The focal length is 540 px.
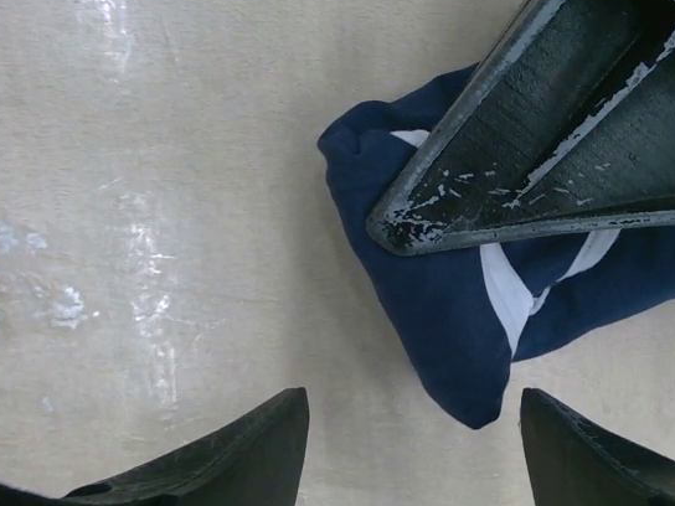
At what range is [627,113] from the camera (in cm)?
10.1

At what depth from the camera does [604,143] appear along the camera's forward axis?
105 mm

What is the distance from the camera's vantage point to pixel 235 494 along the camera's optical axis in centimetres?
8.9

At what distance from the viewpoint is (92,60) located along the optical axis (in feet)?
0.54

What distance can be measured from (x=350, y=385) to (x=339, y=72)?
0.10m

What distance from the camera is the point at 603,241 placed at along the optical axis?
160mm

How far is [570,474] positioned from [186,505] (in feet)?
0.22

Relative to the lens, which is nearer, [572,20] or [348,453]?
[572,20]

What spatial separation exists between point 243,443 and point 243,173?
92mm

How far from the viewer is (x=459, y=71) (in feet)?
0.52

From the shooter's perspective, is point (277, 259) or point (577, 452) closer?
point (577, 452)

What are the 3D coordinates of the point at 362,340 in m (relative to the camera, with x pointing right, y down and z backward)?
(0.009, 0.029, -0.178)

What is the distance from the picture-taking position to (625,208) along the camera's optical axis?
10.9 centimetres

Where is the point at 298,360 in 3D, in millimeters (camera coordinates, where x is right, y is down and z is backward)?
(-12, 35, -178)

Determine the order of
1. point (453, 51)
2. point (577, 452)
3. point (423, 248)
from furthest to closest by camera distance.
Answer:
point (453, 51) → point (423, 248) → point (577, 452)

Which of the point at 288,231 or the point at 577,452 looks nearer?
the point at 577,452

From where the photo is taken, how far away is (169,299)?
17.4 cm

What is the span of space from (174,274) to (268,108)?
0.190 ft

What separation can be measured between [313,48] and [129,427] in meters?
0.13

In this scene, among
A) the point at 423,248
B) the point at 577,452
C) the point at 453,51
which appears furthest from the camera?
the point at 453,51

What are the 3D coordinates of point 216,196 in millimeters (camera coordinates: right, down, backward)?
(-36, -17, -170)

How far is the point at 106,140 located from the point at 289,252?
0.199 ft

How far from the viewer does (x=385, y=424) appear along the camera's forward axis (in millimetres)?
183
